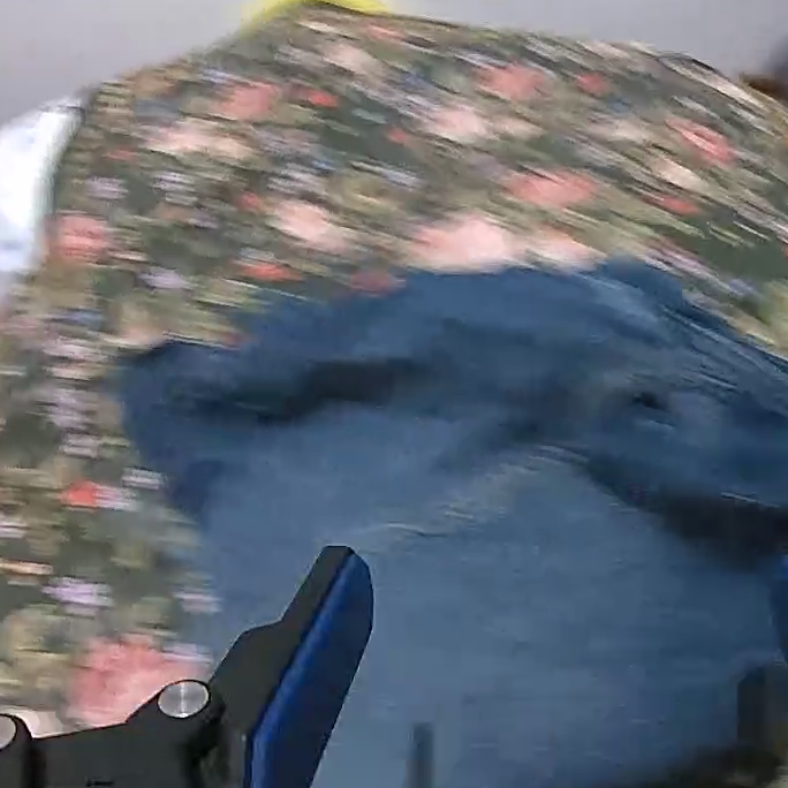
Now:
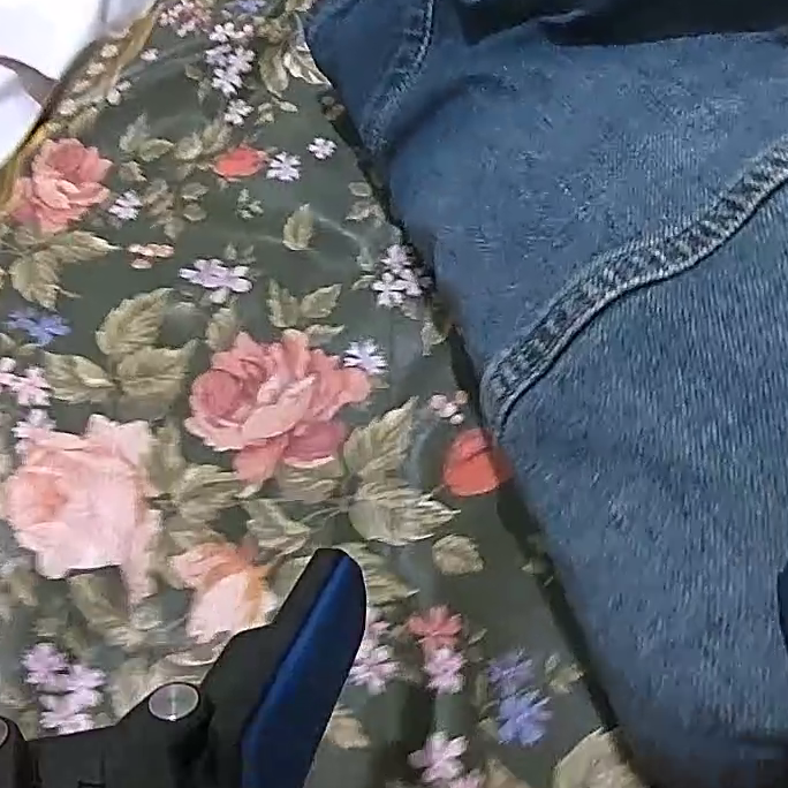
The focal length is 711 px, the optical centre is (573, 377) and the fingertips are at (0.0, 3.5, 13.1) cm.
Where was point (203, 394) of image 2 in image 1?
[77, 687]
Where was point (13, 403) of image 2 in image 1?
out of view
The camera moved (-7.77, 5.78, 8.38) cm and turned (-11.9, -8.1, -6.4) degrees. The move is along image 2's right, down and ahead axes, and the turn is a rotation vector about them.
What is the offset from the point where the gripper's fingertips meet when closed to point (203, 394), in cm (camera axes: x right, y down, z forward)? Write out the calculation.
In image 1: (77, 687)
Lens distortion: too large to triangulate
Depth by eye ≈ 21.7 cm
Right of the camera ≈ -12.5 cm
Down from the camera ≈ 0.6 cm
Offset = (right, down, depth) − fingertips = (-12.5, 0.6, 21.7) − (0.0, 3.5, 13.1) = (-12.5, -2.9, 8.6) cm
Between the fingers? no
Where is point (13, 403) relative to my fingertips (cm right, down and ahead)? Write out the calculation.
In image 1: out of view, so can't triangulate
Depth by eye ≈ 17.9 cm
Right of the camera ≈ -18.4 cm
Down from the camera ≈ 0.9 cm
Offset = (right, down, depth) − fingertips = (-18.4, 0.9, 17.9) − (0.0, 3.5, 13.1) = (-18.4, -2.6, 4.8) cm
Between the fingers? no
